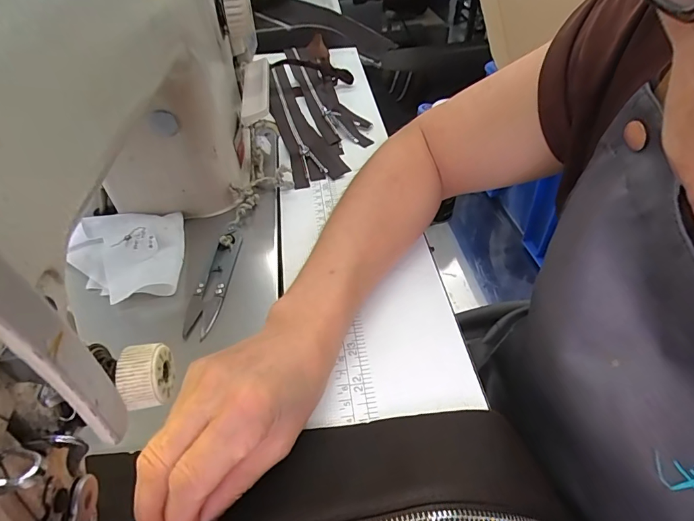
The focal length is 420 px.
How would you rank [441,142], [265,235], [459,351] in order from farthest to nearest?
[265,235]
[441,142]
[459,351]

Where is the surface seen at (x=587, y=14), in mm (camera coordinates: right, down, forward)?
(140, -142, 246)

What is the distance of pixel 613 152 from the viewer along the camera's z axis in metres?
0.228

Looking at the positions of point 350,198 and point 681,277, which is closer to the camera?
point 681,277

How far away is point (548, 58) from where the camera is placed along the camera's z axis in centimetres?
26.1

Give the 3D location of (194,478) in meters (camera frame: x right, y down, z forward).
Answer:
(-0.064, 0.091, 0.178)

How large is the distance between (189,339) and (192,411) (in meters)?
0.106

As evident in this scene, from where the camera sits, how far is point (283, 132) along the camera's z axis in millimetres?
464

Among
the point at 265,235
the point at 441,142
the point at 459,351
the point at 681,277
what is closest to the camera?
the point at 681,277

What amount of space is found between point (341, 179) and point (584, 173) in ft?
0.701

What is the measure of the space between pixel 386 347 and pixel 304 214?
0.162 metres

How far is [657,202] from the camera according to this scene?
197 mm

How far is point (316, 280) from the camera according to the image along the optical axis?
10.61 inches

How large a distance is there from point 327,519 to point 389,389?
0.267 feet

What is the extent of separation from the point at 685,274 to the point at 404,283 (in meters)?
0.183

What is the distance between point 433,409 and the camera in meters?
0.249

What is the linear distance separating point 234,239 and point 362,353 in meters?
0.144

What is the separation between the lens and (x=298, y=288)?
270 mm

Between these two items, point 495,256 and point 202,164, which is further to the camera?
point 495,256

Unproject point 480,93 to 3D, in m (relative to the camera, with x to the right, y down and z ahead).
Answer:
(0.096, -0.119, 0.303)

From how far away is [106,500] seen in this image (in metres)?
0.201

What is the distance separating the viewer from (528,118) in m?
0.278
